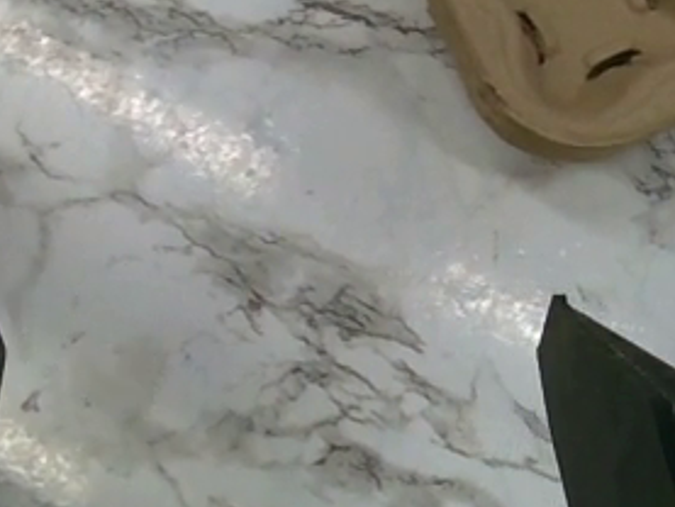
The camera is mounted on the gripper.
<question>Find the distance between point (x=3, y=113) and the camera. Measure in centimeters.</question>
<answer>Approximately 38.6 centimeters.</answer>
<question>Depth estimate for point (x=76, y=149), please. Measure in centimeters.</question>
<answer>Approximately 38.4 centimeters.</answer>
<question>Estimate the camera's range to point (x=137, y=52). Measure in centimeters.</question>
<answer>Approximately 38.7 centimeters.</answer>
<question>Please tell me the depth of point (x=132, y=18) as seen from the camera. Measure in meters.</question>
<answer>Approximately 0.389 meters.</answer>
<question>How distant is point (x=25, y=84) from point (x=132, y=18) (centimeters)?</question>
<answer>Approximately 5.2 centimeters.</answer>
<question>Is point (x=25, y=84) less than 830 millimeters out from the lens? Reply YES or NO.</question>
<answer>YES.</answer>
